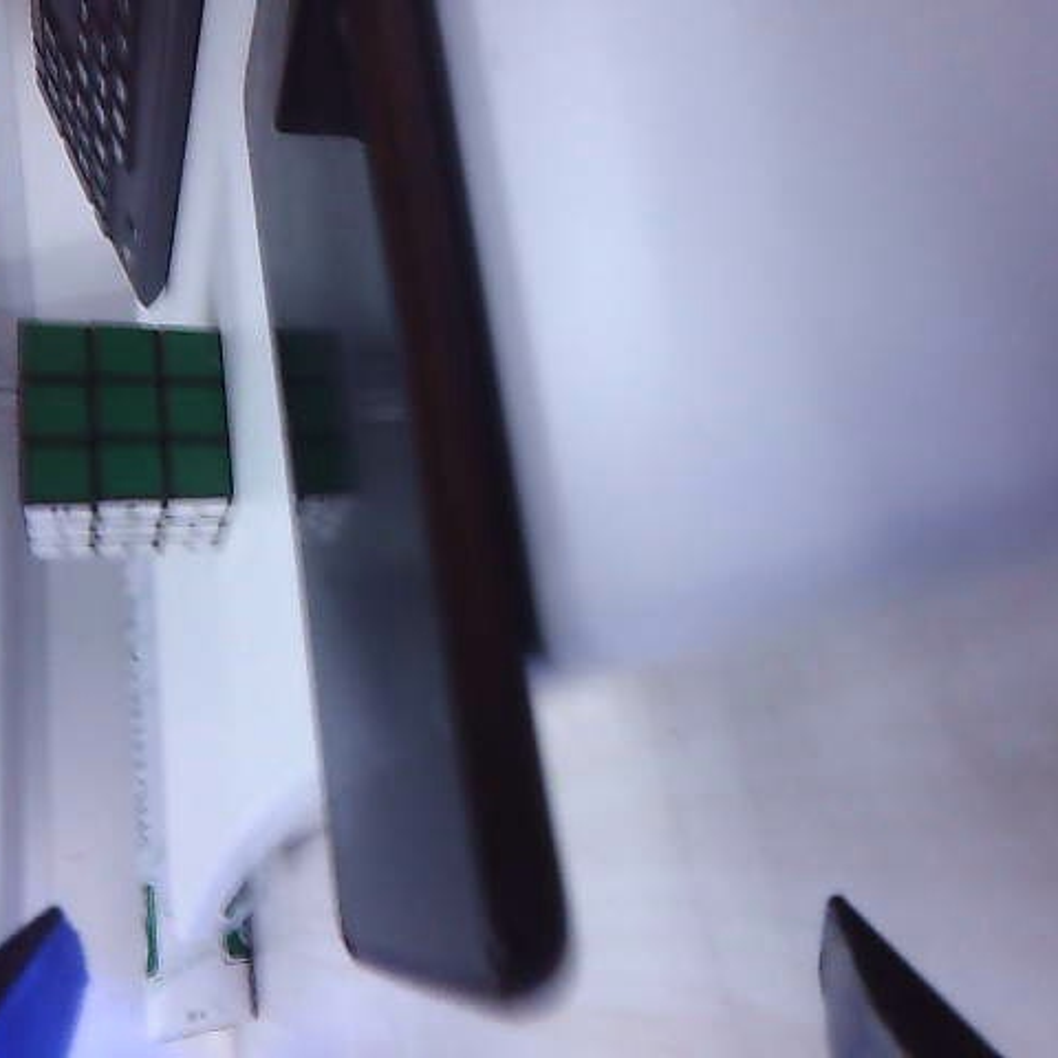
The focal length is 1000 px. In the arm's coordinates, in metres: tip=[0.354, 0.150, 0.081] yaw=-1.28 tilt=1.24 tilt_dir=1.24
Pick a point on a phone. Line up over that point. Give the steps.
Phone: at (408, 508)
Going straight down, the gripper lands at: (465, 914)
Offset right in the image ≈ -0.013 m
Offset up in the image ≈ 0.039 m
Image right, in the arm's axes = (cos(yaw), sin(yaw)) = (cos(-1.28), sin(-1.28)) = (0.287, -0.958)
Image up, in the arm's axes = (-sin(yaw), cos(yaw)) = (0.958, 0.287)
Move = offset right * image right + offset up * image up = -0.013 * (0.287, -0.958) + 0.039 * (0.958, 0.287) = (0.034, 0.024) m
Goal = tip + move = (0.354, 0.150) + (0.034, 0.024) = (0.388, 0.174) m
Distance to move = sqrt(0.034^2 + 0.024^2) = 0.042 m
Lined up to begin with (within 0.02 m)? 0.042 >= 0.02, so no
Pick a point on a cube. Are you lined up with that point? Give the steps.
Cube: at (124, 437)
Going straight down, the gripper lands at: (465, 914)
Offset right in the image ≈ -0.231 m
Offset up in the image ≈ 0.068 m
Image right, in the arm's axes = (cos(yaw), sin(yaw)) = (cos(-1.28), sin(-1.28)) = (0.287, -0.958)
Image up, in the arm's axes = (-sin(yaw), cos(yaw)) = (0.958, 0.287)
Move = offset right * image right + offset up * image up = -0.231 * (0.287, -0.958) + 0.068 * (0.958, 0.287) = (-0.001, 0.241) m
Goal = tip + move = (0.354, 0.150) + (-0.001, 0.241) = (0.353, 0.391) m
Distance to move = sqrt((-0.001)^2 + 0.241^2) = 0.241 m
Lined up (within 0.02 m)? 0.241 >= 0.02, so no
